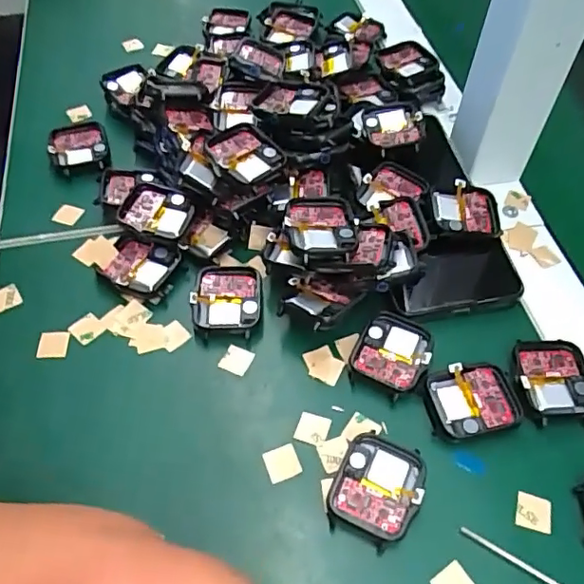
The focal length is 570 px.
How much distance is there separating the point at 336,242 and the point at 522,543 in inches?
6.60

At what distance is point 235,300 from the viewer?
1.053 ft

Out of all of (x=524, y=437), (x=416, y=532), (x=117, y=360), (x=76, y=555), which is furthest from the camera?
(x=117, y=360)

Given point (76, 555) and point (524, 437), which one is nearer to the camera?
point (76, 555)

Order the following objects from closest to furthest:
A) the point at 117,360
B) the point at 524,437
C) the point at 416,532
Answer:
the point at 416,532, the point at 524,437, the point at 117,360

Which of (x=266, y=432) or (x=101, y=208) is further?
(x=101, y=208)

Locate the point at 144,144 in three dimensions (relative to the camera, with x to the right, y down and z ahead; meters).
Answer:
(-0.102, -0.102, 0.397)

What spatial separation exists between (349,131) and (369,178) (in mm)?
32

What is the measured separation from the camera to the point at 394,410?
0.940 feet

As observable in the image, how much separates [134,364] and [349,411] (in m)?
0.117

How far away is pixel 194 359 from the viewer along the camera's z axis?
0.306m

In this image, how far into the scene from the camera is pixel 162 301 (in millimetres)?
330

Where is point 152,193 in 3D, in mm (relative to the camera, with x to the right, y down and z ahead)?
(-86, -61, 351)

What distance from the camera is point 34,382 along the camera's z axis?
302mm

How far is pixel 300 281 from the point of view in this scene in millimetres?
311

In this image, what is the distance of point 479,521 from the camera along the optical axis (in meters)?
0.254

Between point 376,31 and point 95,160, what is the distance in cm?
26.2

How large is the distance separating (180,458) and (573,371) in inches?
8.08

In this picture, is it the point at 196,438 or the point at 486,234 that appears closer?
the point at 196,438

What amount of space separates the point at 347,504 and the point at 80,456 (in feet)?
0.426

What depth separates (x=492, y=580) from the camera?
241 millimetres

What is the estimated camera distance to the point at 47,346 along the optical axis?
0.309 metres

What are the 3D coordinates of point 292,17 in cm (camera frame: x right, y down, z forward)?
(0.0, -22.4, 46.2)
